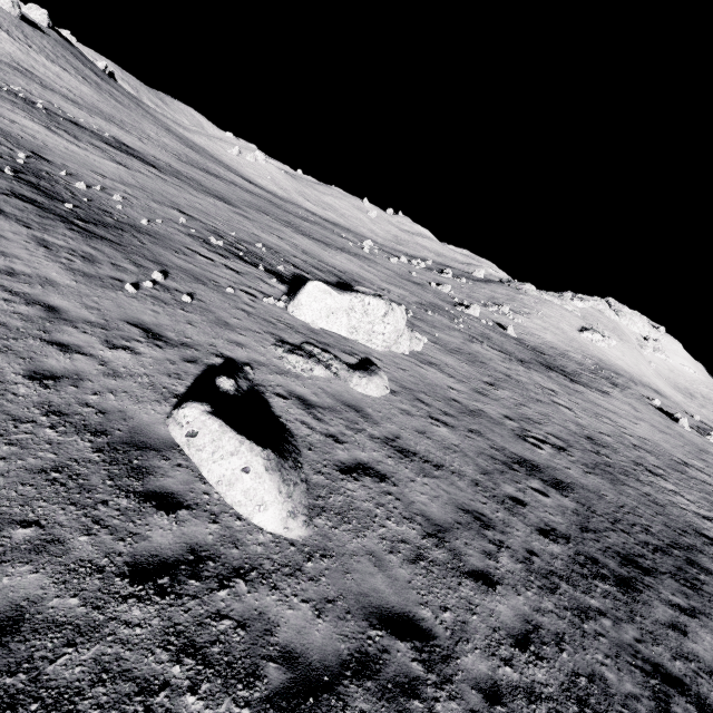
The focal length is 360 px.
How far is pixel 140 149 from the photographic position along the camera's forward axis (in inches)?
1394

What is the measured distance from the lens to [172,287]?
1155cm

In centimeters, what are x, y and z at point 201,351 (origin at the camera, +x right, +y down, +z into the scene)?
(-397, -13, 910)

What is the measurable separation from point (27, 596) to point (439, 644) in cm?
507

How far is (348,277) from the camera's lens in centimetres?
3112

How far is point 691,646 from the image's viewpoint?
8031 mm

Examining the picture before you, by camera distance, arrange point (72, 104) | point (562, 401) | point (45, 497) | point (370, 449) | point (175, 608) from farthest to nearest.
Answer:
point (72, 104) → point (562, 401) → point (370, 449) → point (45, 497) → point (175, 608)

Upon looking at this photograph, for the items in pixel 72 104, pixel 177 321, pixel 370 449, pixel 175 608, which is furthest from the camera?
pixel 72 104

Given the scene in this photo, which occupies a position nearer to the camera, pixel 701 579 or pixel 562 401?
pixel 701 579

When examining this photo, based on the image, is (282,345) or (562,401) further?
(562,401)

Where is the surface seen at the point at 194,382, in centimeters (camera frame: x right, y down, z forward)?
(-359, 58, 789)

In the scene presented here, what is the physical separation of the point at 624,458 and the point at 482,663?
19720mm

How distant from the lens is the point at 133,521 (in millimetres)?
4660

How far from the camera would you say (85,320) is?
7969mm

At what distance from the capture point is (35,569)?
3762 mm

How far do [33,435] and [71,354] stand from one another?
2.28 meters

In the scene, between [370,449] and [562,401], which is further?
[562,401]

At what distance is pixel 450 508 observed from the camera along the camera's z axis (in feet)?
27.2

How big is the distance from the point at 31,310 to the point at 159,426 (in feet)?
13.3

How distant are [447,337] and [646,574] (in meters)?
20.1

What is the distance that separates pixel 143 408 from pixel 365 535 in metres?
4.66

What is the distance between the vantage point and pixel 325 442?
8242 millimetres

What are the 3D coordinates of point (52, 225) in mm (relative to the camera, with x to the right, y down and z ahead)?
(-9680, -4174, 11367)
